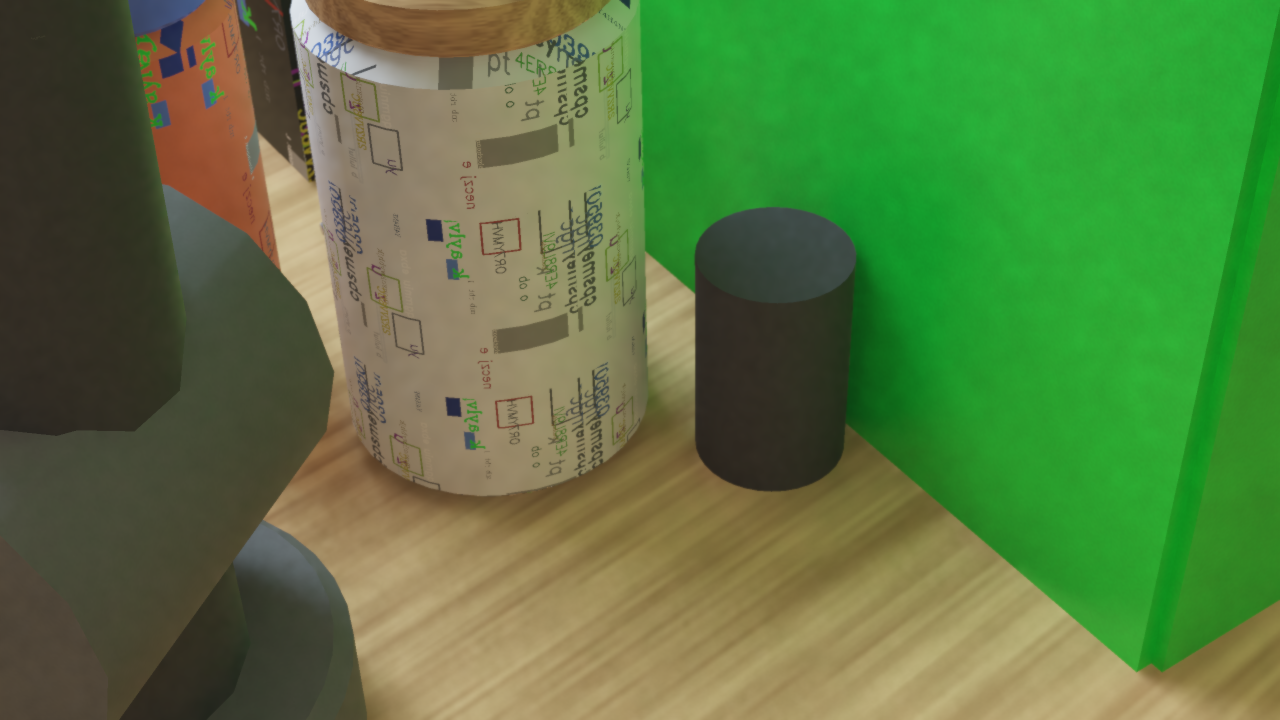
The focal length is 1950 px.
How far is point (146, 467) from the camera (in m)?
0.359
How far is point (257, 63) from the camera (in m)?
0.627
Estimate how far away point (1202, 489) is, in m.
0.427
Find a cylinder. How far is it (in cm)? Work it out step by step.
Position in the image: (772, 346)
Edges: (775, 207), (775, 491)
Span in pixels = 491 - 207 = 284 px
True span ≈ 7.5 cm
Depth = focal length * true span / span in pixels = 1950 * 7.5 / 284 = 51.5 cm
